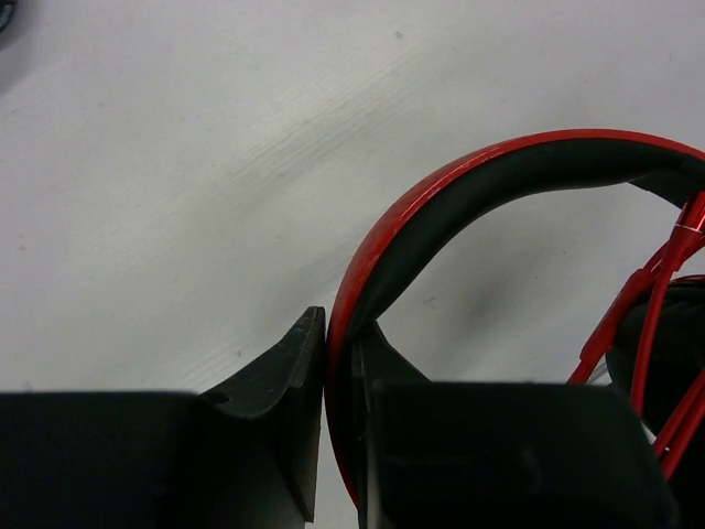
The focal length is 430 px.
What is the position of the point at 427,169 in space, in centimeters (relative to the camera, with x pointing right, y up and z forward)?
(4.6, 6.4, 27.4)

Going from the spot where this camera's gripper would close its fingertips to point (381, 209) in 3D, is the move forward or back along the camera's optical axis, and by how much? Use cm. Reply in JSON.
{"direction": "forward", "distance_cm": 12.5}

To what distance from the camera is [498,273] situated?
29.4 cm

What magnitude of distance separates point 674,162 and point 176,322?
0.256 m

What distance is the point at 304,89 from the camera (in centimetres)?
25.4

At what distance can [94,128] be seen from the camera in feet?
0.786

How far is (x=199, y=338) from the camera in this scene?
27.0cm

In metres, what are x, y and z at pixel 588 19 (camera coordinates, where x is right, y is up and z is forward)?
(0.150, 0.161, 0.274)

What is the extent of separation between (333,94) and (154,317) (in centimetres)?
17.4

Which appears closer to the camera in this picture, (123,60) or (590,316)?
(123,60)

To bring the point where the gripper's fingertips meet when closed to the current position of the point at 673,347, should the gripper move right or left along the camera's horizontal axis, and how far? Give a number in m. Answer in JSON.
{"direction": "right", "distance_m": 0.109}

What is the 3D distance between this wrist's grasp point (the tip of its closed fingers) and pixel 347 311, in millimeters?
35

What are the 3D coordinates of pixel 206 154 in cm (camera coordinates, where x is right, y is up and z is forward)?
(-8.7, 6.8, 25.2)

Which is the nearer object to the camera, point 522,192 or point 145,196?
point 522,192

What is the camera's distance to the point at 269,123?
0.254 metres

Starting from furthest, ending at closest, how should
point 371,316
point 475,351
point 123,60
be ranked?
point 475,351 > point 123,60 > point 371,316

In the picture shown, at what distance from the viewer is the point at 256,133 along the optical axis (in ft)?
0.834

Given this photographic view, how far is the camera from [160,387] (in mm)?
271

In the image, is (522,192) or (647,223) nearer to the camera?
(522,192)

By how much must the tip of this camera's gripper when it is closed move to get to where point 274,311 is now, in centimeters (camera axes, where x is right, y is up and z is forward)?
(-4.6, -1.0, 12.5)

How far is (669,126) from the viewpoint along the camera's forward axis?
0.295m

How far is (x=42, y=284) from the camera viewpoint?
0.249 metres

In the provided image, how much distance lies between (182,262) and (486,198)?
0.200 m

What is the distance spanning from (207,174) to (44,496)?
244 millimetres

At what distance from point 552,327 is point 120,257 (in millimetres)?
291

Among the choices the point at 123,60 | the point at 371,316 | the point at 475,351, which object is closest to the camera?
the point at 371,316

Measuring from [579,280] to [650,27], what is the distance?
0.568 ft
